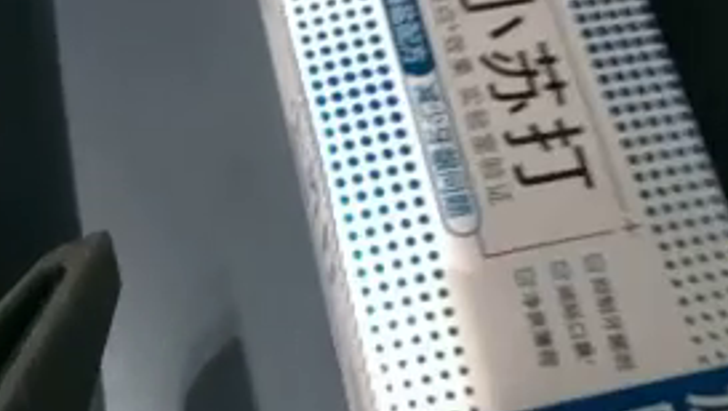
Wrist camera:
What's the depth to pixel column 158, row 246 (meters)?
0.161 meters
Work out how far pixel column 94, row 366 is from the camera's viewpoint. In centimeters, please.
11.8 centimeters
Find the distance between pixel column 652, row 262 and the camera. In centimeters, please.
11.9 centimeters
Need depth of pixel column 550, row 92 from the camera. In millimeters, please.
130 millimeters
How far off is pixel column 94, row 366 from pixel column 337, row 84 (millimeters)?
52 millimeters
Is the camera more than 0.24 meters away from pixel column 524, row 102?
No
